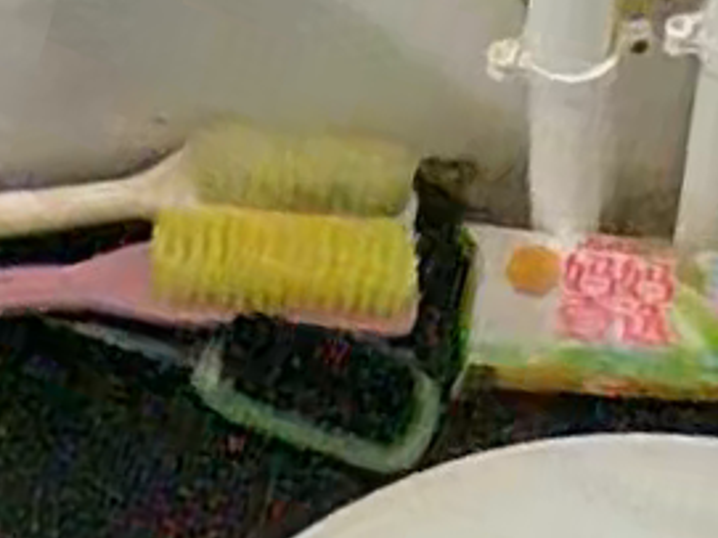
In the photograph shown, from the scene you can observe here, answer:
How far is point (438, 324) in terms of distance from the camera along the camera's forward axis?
53.3cm

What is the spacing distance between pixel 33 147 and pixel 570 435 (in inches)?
8.45

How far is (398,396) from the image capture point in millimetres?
531

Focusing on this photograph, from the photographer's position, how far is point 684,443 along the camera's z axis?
498 mm

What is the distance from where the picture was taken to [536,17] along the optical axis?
1.658 ft

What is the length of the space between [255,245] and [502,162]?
0.094m

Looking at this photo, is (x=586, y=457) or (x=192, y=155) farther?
(x=192, y=155)

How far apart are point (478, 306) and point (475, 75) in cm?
7.9

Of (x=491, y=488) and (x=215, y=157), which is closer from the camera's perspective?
(x=491, y=488)

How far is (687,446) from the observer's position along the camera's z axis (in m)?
0.497

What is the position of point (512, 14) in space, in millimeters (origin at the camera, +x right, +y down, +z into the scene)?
(50, -84, 504)

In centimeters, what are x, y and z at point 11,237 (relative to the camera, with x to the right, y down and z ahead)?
(-12.2, -1.2, 56.5)

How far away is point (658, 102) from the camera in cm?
50.9

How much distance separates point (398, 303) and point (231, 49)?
0.338ft

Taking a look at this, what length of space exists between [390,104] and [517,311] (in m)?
0.085

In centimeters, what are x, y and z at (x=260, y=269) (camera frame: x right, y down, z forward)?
(-3.3, 0.0, 54.0)

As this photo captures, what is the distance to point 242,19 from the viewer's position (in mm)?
511

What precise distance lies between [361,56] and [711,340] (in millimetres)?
153

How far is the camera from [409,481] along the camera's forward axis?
0.502 m

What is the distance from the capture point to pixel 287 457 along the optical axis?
532 millimetres
